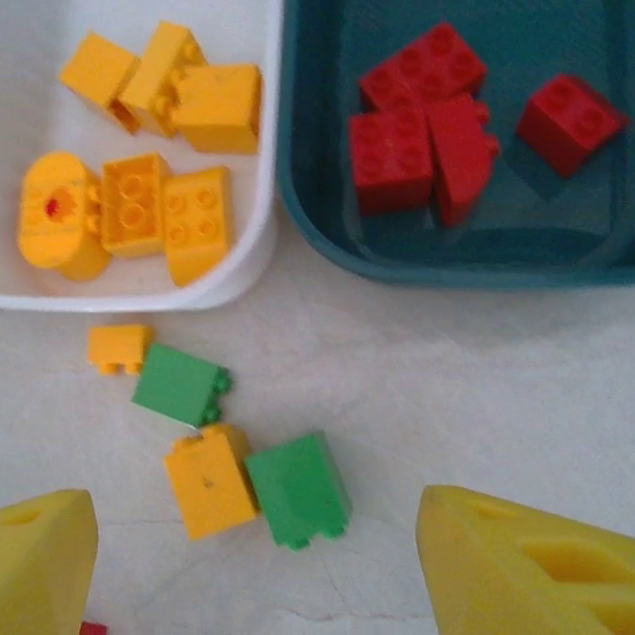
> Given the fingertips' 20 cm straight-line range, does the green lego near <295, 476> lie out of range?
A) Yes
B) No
B)
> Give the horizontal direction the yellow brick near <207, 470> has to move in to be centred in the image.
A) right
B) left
A)
